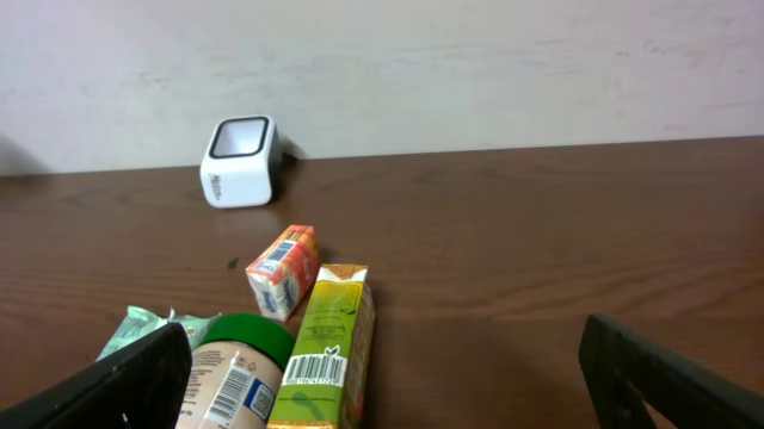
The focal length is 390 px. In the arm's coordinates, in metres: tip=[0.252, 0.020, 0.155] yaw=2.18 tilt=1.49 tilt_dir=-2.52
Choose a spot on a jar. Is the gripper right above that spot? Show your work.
Jar: pixel (242, 353)
Going straight down, the gripper lands: below the picture
Offset right in the picture ≈ -0.090 m
Offset up in the picture ≈ 0.088 m
Picture right, in the arm's axes = (cos(yaw), sin(yaw)) = (cos(2.18), sin(2.18)) = (-0.572, 0.820)
Picture up, in the arm's axes = (-sin(yaw), cos(yaw)) = (-0.820, -0.572)
Move = offset right * picture right + offset up * picture up = -0.090 * (-0.572, 0.820) + 0.088 * (-0.820, -0.572) = (-0.021, -0.124) m
Goal = tip + move = (0.252, 0.020) + (-0.021, -0.124) = (0.231, -0.104) m
Length of the move = sqrt((-0.021)^2 + (-0.124)^2) = 0.126 m
Lined up (within 0.02 m)? 0.126 >= 0.02, so no
